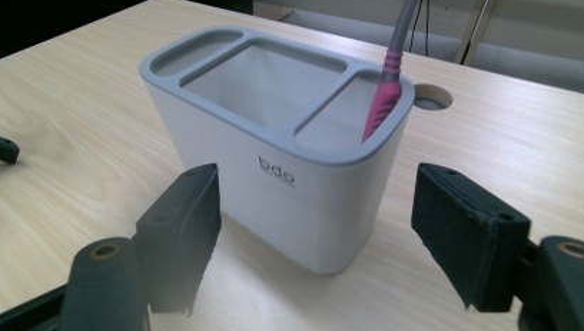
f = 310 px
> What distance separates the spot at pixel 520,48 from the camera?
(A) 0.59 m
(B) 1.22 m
(B)
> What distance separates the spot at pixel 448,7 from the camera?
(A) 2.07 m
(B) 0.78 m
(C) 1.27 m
(C)
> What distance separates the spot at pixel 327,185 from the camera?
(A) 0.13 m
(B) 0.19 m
(A)
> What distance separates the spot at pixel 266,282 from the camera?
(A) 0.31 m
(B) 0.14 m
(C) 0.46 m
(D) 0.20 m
(D)
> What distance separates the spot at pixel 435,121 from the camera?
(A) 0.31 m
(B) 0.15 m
(A)
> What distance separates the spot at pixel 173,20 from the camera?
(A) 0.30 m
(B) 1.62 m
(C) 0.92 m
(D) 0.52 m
(D)
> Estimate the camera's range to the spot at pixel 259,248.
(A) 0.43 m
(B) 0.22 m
(B)
